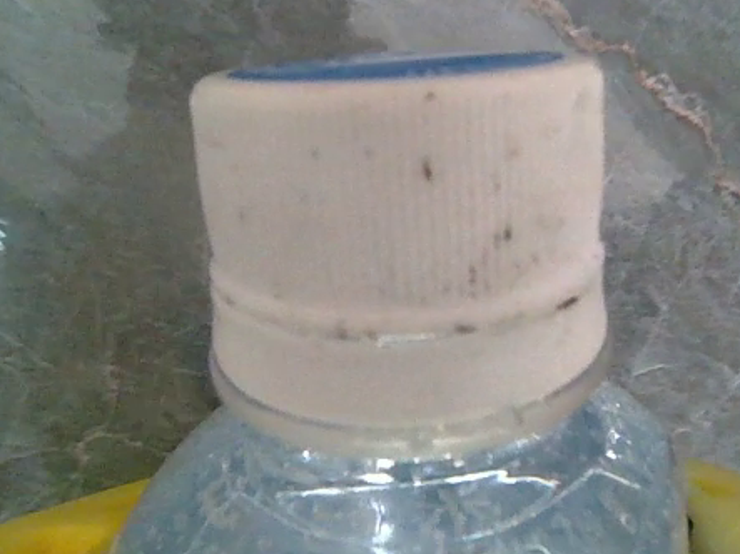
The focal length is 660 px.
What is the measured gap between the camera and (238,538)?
0.214 feet

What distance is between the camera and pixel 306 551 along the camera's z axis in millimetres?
62

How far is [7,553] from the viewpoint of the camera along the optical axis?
7.6 cm

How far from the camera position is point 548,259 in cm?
6.2

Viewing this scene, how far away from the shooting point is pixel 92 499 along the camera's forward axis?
0.277 feet

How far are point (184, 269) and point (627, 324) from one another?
0.068 meters

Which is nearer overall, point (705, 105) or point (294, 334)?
point (294, 334)

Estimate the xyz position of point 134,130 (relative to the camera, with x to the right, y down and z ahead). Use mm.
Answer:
(-28, -18, 80)

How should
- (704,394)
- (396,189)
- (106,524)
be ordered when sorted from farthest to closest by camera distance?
(704,394), (106,524), (396,189)

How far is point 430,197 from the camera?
57mm

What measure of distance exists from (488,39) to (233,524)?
0.065 metres

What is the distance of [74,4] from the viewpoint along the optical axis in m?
0.074

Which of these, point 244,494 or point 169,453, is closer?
point 244,494

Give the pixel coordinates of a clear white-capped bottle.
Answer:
(406, 244)

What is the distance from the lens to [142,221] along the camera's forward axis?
0.275 ft

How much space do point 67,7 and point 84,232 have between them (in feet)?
0.086

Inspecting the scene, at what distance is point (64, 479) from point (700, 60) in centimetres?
10.8

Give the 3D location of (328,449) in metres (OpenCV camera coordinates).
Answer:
(-0.004, 0.017, 0.065)
